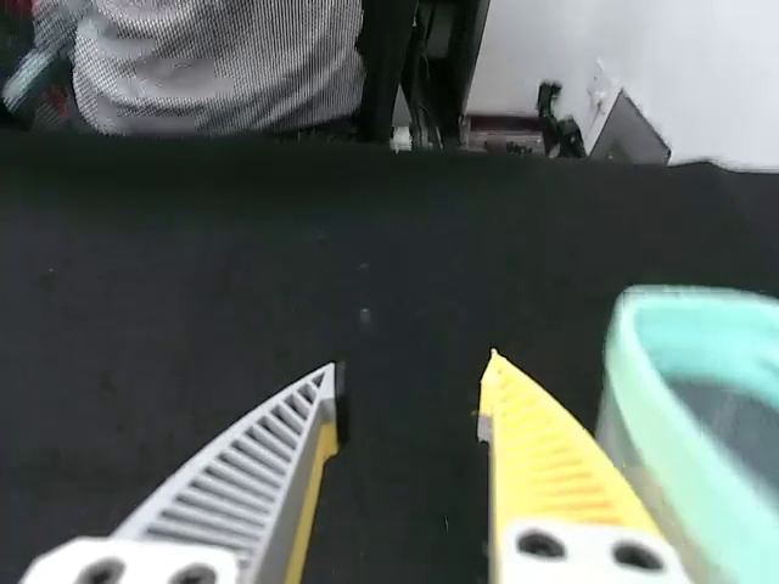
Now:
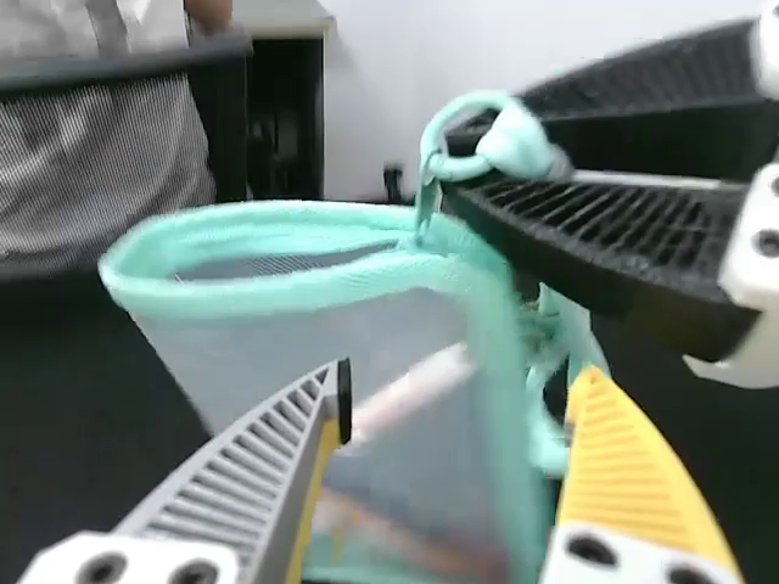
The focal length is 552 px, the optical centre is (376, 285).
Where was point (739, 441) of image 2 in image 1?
out of view
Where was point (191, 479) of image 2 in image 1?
on the gripper
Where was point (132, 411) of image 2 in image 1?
[239, 299]
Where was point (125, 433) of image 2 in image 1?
[229, 322]
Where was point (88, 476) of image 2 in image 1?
[182, 361]
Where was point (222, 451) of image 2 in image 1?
on the gripper
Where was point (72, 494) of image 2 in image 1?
[162, 377]
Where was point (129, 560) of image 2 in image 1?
on the gripper
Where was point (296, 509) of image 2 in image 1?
on the gripper
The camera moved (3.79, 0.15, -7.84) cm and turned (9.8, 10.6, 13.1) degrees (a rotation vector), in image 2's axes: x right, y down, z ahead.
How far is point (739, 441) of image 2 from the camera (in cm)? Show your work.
Match in image 1: out of view, so can't triangulate
Depth ≈ 40.0 cm
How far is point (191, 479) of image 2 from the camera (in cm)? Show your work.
Match in image 1: it moves with the camera, so can't triangulate
Depth ≈ 9.3 cm
